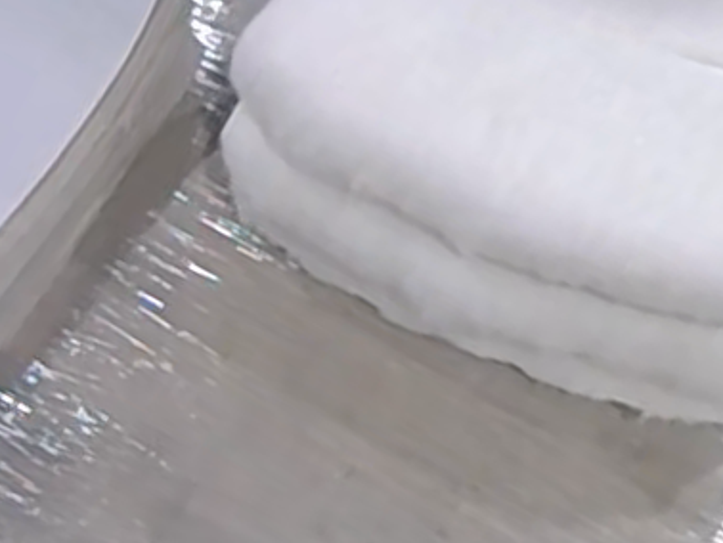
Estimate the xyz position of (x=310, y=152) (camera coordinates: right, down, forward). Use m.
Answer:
(-0.037, -0.086, 0.875)

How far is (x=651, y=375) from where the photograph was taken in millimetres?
856

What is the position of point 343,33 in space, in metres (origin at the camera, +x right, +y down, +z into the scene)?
(-0.014, -0.174, 0.898)

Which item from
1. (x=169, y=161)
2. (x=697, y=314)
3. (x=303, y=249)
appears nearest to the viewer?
(x=697, y=314)

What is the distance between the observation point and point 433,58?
35.35 inches

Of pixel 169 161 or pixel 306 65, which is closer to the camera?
pixel 306 65

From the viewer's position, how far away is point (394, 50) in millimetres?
895

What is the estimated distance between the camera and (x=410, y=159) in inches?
33.67

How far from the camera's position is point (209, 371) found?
2.943ft

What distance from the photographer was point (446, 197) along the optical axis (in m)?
0.85

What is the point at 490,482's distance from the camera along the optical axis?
0.86 m

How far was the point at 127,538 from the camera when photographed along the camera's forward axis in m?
0.80

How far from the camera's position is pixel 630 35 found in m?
0.94

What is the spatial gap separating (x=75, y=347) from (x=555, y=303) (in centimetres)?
35.7

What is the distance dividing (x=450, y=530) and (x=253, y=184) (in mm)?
294

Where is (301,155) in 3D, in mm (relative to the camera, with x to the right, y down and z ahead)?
(-44, -83, 880)

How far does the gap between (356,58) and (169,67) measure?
222 millimetres

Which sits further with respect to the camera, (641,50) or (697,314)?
(641,50)

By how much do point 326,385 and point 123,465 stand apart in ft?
0.53

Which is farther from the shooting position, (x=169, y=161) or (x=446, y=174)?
(x=169, y=161)

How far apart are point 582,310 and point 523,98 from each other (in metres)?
0.16

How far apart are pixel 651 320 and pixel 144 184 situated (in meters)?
0.43

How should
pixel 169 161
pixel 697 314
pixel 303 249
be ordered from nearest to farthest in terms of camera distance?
pixel 697 314, pixel 303 249, pixel 169 161
